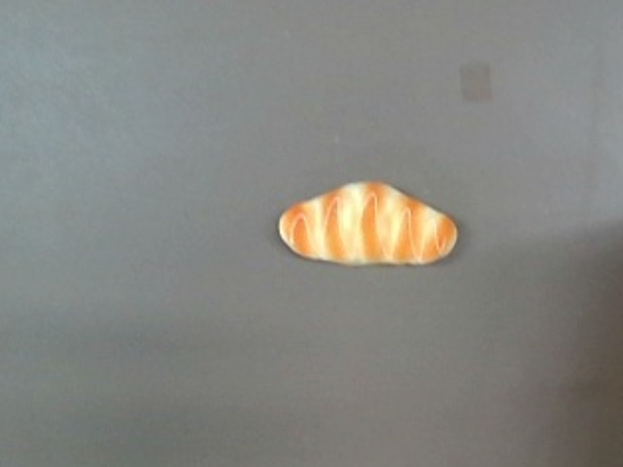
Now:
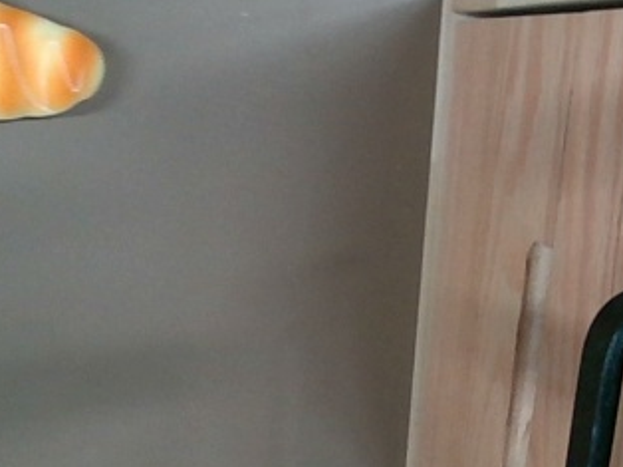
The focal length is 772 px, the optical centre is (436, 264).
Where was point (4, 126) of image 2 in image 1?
[393, 268]
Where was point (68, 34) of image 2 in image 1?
[441, 217]
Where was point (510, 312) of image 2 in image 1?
out of view
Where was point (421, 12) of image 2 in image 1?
out of view
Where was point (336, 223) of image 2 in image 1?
[588, 358]
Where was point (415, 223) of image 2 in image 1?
out of view
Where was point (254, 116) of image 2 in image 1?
[543, 277]
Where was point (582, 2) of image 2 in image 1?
out of view
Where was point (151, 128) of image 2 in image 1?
[476, 278]
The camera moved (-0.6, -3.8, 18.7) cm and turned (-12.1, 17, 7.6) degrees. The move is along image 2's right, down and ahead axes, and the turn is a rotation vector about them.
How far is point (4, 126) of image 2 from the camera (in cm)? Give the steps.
Same point in image 1: (393, 268)
Lens distortion: small
With the camera's turn undone = (393, 268) rotated by (12.1, -17, -7.6) degrees = (138, 119)
Parallax in x = 138 − 4 = 134 px
Pixels from centre = 138 − 436 = -298 px
Depth = (focal length × move right − pixels from centre × move ahead) / parallax = (772 × (-0.6) − (-298) × 18.7) / 134 = (-463.2 − (-5572.6)) / 134 = 5109.4 / 134 = 38.1 cm
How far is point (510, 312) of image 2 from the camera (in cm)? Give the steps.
Same point in image 1: out of view, so can't triangulate
Estimated depth ≈ 34.5 cm
